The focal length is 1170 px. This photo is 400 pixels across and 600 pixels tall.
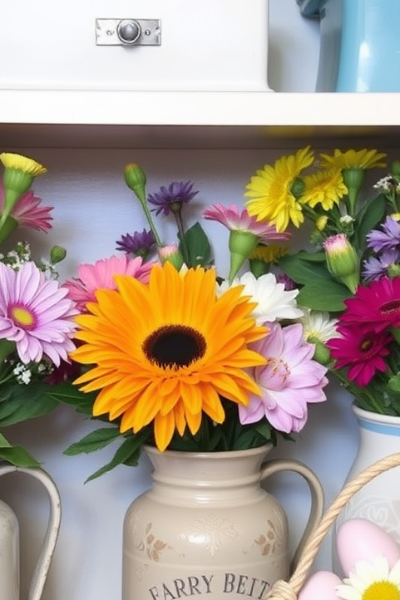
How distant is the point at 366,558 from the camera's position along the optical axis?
88 cm

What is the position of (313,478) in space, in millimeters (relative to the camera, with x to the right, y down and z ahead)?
(101, 159, 1045)

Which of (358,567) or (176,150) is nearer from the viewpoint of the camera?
(358,567)

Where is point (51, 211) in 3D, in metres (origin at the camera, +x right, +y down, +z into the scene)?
(-0.15, -0.09, 1.16)

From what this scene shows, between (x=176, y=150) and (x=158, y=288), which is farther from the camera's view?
(x=176, y=150)

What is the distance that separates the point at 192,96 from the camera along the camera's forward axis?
36.2 inches

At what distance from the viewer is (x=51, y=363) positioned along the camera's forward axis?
1.00m

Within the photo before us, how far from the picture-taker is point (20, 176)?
3.13ft

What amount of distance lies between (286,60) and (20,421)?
0.46 metres

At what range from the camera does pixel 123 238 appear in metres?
1.09

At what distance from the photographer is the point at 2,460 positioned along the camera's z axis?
3.44 ft

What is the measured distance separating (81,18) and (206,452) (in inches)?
14.5

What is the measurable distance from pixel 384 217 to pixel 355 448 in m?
0.25

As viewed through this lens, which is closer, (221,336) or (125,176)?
(221,336)

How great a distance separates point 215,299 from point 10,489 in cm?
41

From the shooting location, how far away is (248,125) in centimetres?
93

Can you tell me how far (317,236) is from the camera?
106 centimetres

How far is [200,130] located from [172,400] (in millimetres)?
255

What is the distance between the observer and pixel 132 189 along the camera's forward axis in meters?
1.10

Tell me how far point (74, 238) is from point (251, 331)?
35 centimetres

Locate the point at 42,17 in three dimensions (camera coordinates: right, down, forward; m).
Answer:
(-0.13, -0.23, 0.94)
